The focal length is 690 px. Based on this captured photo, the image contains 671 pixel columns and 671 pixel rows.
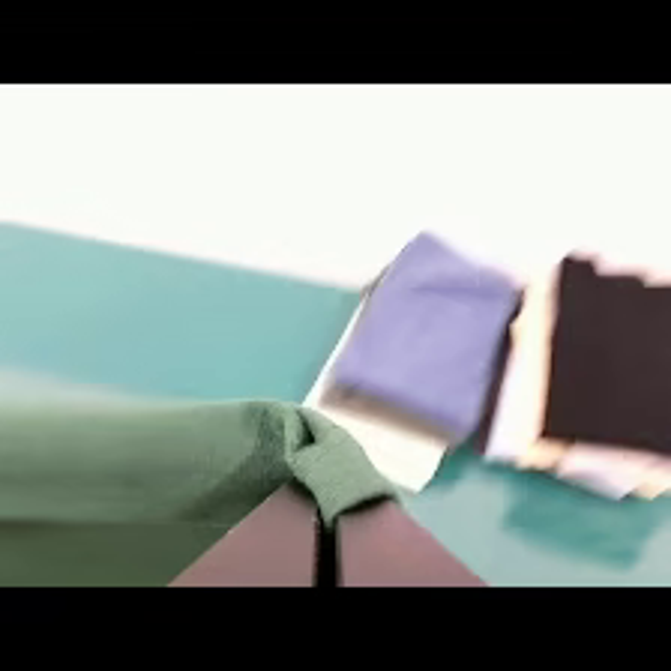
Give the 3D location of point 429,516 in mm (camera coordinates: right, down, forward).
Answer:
(158, 164, 781)

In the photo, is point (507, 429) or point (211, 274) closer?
point (507, 429)

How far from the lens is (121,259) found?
1162 mm

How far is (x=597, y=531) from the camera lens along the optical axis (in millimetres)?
771

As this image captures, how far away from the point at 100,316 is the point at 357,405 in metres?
0.435

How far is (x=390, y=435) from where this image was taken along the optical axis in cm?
85.1

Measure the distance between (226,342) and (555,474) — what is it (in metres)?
0.482

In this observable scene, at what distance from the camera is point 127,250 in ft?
3.879

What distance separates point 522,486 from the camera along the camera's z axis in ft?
2.668

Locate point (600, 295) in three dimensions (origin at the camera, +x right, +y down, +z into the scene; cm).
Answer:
(39.5, -9.9, 87.8)

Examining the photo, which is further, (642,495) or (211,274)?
(211,274)

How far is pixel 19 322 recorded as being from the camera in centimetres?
103.8

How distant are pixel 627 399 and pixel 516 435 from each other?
0.419 feet

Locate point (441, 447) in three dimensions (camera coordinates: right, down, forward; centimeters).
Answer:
(18.2, 9.1, 83.2)

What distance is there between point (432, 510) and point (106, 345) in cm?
52.1

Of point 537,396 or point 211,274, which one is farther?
point 211,274

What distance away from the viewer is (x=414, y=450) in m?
0.833

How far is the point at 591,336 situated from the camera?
83.2 cm

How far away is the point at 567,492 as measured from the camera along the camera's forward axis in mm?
807

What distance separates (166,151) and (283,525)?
40.47 inches

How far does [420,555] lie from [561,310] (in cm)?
82.1
